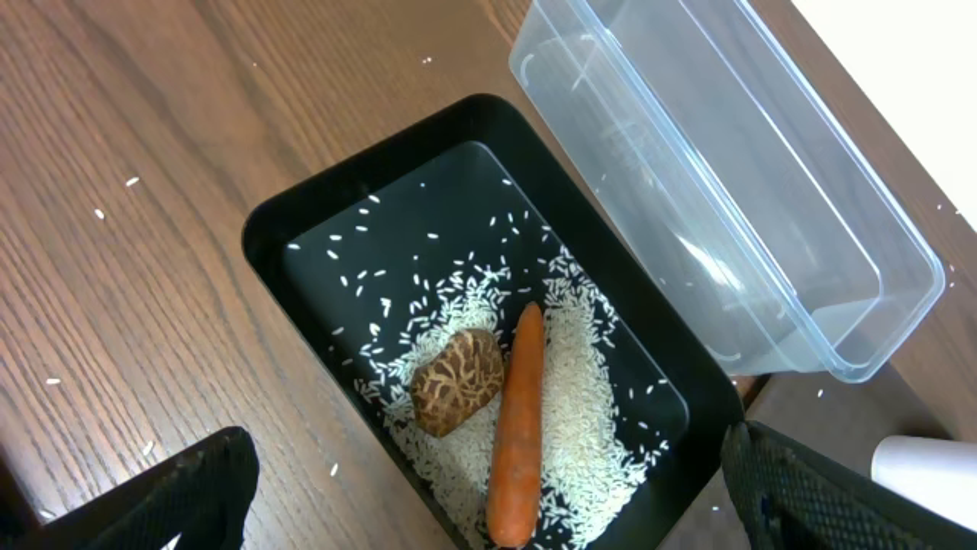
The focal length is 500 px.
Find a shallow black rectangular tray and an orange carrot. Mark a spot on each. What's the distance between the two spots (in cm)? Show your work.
Shallow black rectangular tray: at (469, 147), depth ≈ 34.6 cm
Orange carrot: at (516, 451), depth ≈ 26.9 cm
Gap across the image ≈ 18.7 cm
Depth gap = 34.6 − 26.9 = 7.7 cm
Total distance = √(gap across the image² + depth gap²) = √(18.7² + 7.7²) = 20.2 cm
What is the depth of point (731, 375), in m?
0.352
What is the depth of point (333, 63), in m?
0.337
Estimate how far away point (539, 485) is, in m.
0.271
